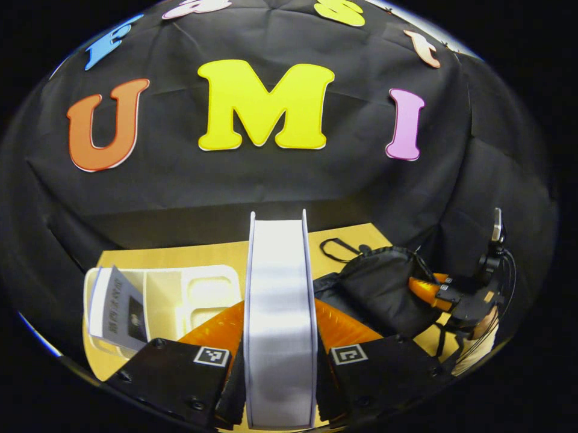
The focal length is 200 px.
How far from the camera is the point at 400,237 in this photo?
2.523 ft

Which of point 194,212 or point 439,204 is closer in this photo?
point 194,212

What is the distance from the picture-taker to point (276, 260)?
11.8 centimetres

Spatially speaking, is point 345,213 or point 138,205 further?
point 345,213

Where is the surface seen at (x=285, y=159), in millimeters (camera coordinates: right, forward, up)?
(-10, 526, 185)

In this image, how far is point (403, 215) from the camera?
0.69 m

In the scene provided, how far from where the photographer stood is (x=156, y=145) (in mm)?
379

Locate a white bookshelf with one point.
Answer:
[180,297]

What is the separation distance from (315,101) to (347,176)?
0.942 feet

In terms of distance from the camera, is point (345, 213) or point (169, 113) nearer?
point (169, 113)

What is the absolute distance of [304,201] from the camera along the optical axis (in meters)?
0.62

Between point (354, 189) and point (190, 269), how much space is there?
0.56 m

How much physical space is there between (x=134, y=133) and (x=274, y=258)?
518 millimetres

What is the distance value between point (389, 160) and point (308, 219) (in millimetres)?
376

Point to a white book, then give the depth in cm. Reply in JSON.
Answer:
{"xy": [279, 312], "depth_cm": 9.3}

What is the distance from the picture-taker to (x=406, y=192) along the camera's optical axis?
62.6cm

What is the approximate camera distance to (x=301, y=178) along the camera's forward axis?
576 mm

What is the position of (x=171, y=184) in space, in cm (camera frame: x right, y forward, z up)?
(-32.3, 45.5, 10.3)

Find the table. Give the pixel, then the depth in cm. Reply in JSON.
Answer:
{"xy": [180, 255], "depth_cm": 55.4}

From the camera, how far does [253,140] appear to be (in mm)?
464
